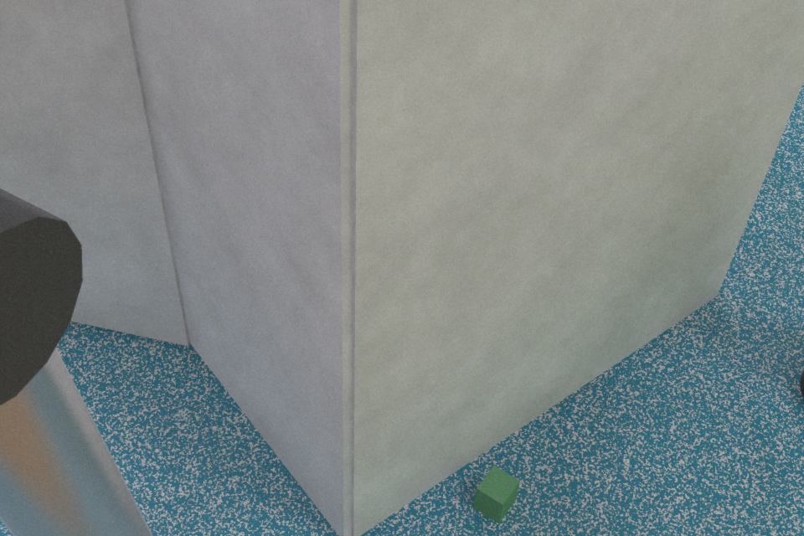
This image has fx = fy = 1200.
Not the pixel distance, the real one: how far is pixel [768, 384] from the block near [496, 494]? 29.7 cm
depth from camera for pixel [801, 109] 133.6 cm
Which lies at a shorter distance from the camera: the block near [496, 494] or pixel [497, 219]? pixel [497, 219]
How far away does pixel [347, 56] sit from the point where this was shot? 57.9 cm
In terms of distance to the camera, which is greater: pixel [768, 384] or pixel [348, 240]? pixel [768, 384]
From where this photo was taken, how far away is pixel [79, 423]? 53.2 cm
